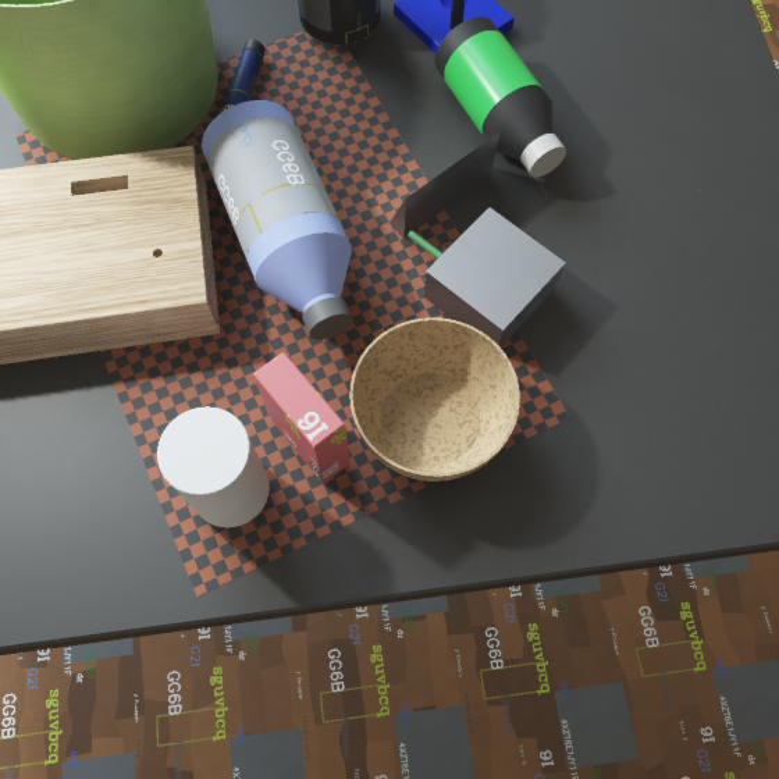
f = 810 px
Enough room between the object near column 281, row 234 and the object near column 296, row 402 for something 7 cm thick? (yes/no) no
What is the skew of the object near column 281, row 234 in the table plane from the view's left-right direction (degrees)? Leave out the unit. 67
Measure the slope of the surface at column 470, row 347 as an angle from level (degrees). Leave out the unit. 75
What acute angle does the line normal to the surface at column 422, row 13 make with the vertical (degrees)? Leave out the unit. 0
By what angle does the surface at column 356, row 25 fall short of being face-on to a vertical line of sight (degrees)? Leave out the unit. 90
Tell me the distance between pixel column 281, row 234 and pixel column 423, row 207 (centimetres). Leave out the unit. 11
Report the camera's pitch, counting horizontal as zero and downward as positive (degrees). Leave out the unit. 68
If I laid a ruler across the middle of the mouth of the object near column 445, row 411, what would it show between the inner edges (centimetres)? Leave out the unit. 10
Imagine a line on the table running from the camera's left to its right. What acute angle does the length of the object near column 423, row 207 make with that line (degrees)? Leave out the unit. 40
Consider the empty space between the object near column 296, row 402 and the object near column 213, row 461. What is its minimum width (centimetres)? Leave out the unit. 2
